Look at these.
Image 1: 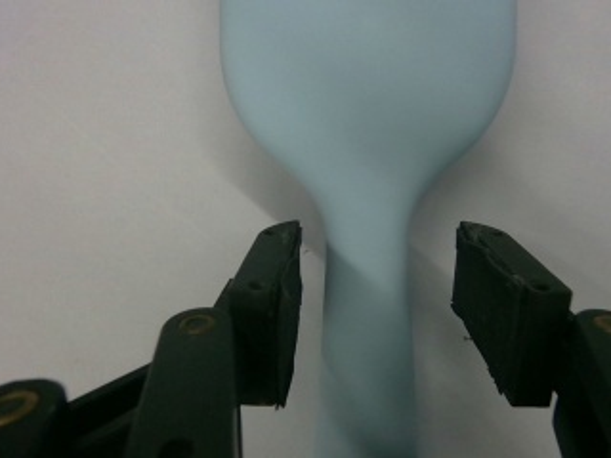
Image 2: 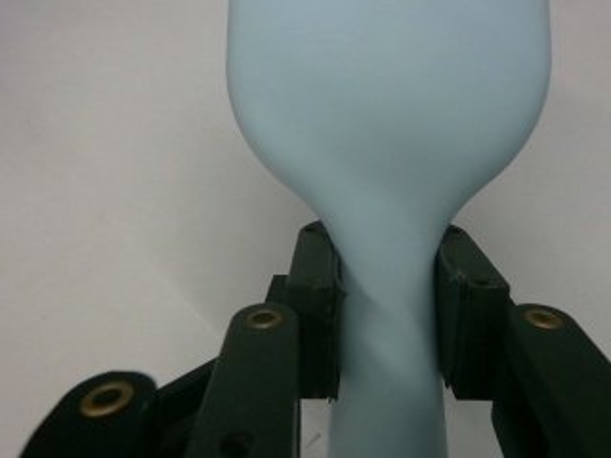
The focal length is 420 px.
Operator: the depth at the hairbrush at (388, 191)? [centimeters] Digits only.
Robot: 7.8
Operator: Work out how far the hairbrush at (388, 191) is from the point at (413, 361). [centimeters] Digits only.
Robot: 3.4
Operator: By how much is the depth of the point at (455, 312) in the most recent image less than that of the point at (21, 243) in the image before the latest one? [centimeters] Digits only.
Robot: 7.1
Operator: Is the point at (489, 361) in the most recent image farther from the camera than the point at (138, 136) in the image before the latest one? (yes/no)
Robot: No
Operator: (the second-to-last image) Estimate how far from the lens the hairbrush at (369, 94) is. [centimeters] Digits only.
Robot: 9.2
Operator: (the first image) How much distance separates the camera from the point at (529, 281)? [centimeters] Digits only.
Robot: 6.7
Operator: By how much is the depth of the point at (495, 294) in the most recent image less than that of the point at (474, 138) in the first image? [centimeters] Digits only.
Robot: 2.4
